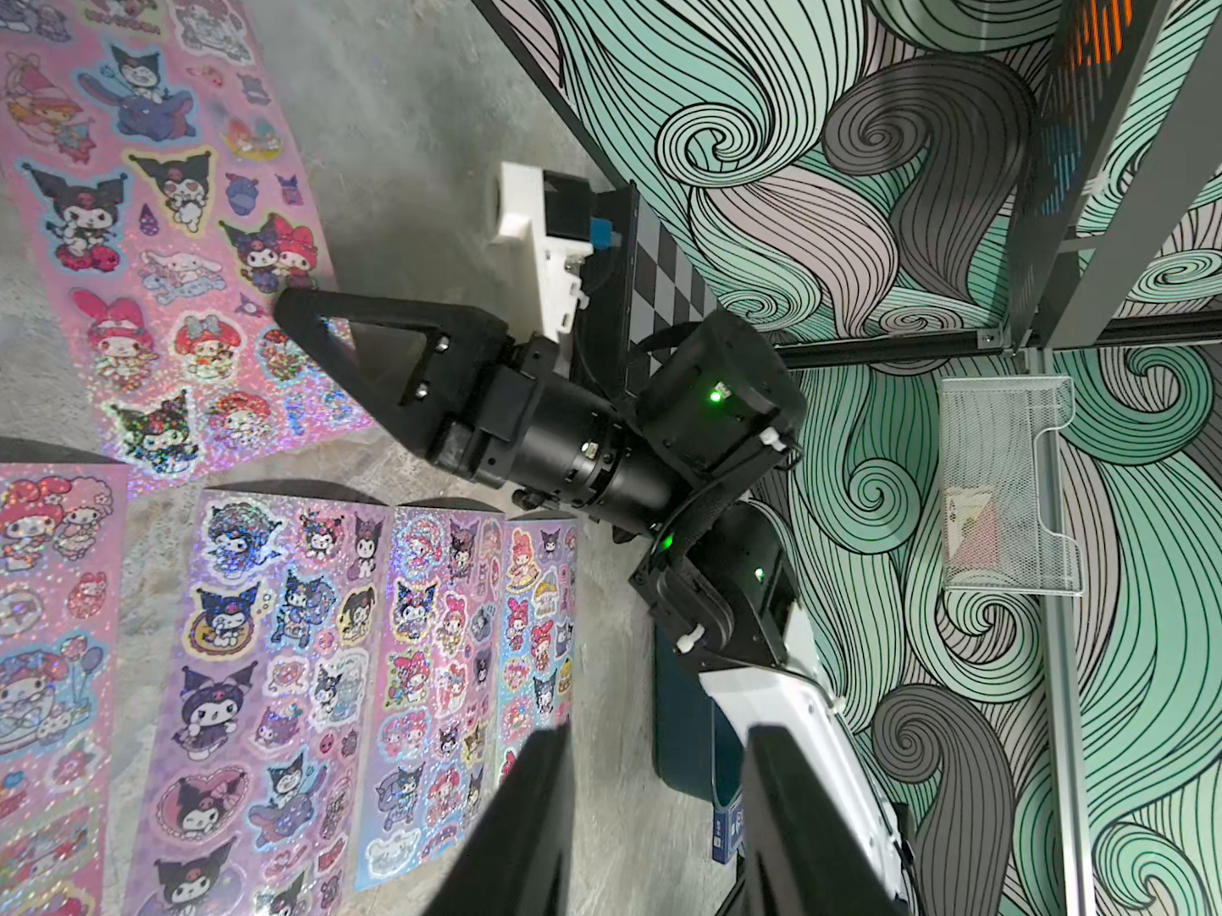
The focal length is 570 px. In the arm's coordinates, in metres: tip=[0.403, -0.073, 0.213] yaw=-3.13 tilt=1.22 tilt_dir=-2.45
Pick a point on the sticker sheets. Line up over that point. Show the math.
Sticker sheets: pixel (244, 657)
Going straight down, the gripper lands at: (77, 641)
Gap right in the picture ≈ 0.051 m
Gap up in the picture ≈ -0.015 m
Picture right, in the arm's axes = (cos(yaw), sin(yaw)) = (cos(-3.13), sin(-3.13)) = (-1.000, -0.012)
Picture up, in the arm's axes = (-sin(yaw), cos(yaw)) = (0.012, -1.000)
Move = gap right × picture right + gap up × picture up = 0.051 × (-1.000, -0.012) + (-0.015) × (0.012, -1.000) = (-0.051, 0.014) m
Target = tip + move = (0.403, -0.073) + (-0.051, 0.014) = (0.352, -0.059) m
Length of the move = √((-0.051)² + 0.014²) = 0.053 m
Already lined up (within 0.02 m)? 0.053 ≥ 0.02, so no
